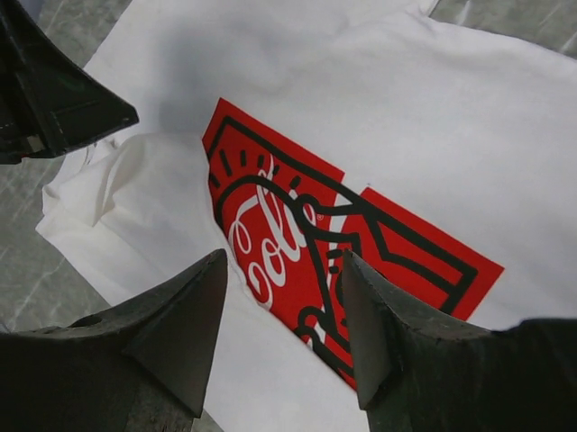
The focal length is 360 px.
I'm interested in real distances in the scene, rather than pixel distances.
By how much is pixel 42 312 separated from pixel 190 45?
14.88 inches

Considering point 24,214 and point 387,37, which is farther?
point 24,214

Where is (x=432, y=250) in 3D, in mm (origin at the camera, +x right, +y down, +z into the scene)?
(92, 25, 238)

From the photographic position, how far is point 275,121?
288 mm

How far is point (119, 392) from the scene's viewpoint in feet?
0.202

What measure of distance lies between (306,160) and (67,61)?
170 mm

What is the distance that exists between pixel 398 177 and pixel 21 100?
0.237 metres

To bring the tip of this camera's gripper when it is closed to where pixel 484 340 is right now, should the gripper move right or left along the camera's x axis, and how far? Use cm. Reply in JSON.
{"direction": "right", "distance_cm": 2.7}

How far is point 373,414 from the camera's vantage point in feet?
0.282

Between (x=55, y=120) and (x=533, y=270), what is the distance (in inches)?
11.91

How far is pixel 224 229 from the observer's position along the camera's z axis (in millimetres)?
313

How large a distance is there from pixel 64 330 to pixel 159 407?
26mm

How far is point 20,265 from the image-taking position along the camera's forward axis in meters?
0.463

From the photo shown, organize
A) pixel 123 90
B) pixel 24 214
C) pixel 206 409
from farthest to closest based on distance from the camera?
1. pixel 24 214
2. pixel 123 90
3. pixel 206 409

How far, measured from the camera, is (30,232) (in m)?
0.451

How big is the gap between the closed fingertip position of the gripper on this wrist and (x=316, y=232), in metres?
0.127

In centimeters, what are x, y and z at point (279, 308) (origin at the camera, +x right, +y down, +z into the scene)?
(-1.4, 7.7, 29.1)

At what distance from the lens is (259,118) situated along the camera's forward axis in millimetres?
294

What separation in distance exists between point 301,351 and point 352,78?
214 millimetres

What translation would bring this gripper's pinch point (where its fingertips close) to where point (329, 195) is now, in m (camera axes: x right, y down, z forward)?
(0.031, -0.032, 0.120)

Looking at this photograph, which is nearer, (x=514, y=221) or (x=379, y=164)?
(x=514, y=221)

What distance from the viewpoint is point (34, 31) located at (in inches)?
7.87

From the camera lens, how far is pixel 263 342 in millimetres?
297

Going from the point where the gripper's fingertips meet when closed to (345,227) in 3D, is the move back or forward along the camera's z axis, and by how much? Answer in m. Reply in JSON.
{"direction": "forward", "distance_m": 0.114}

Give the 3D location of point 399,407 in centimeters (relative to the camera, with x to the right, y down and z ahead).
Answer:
(2.0, 3.7, 6.8)

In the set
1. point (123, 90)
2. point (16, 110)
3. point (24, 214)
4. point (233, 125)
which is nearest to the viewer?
point (16, 110)

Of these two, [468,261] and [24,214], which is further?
[24,214]
